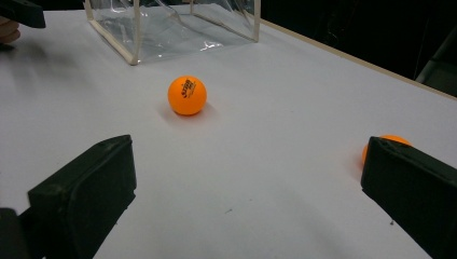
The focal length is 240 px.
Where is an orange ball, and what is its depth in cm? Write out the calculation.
Pixel: (185, 90)
Endpoints: (168, 95), (206, 95)
Size in the image = 206 - 168 = 38 px
True size ~ 3.7 cm
Depth = focal length * true size / size in the image = 240 * 3.7 / 38 = 23.4 cm
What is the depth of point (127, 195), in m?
0.079
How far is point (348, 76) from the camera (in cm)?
37.5
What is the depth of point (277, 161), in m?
0.213
